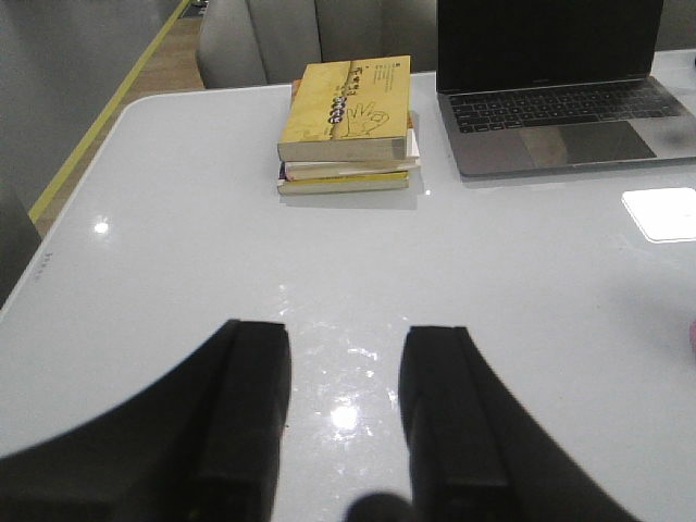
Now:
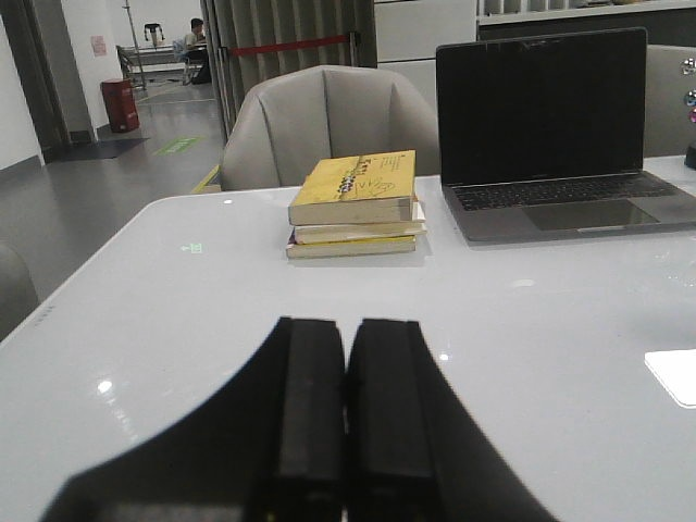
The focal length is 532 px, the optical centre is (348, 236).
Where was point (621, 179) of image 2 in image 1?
[625, 89]
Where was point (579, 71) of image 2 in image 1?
out of view
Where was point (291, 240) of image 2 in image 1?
[282, 175]
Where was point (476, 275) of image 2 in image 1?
[468, 223]
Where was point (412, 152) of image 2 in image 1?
[407, 59]
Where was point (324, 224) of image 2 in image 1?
[315, 161]
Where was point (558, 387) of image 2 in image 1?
[536, 368]
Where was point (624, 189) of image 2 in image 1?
[627, 105]
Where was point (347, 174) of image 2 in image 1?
[338, 93]
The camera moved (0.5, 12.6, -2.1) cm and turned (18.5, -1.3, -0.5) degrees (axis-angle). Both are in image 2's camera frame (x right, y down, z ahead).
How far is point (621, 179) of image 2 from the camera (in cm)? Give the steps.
Match in image 1: (625, 89)
Lens distortion: small
With the camera's turn undone = (625, 89) rotated by (-18.5, 1.3, 0.5) degrees = (631, 266)
Disparity in y = 266 - 179 = 87 px
Pixels from centre = 266 - 236 = 30 px
Depth = (focal length * move down - pixels from centre * move ahead) / disparity = (532 * 12.6 - 30 * (-2.1)) / 87 = (6703.2 - (-63)) / 87 = 6766.2 / 87 = 77.8 cm
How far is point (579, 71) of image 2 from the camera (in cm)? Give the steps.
Match in image 1: out of view, so can't triangulate
Depth ~ 77.5 cm
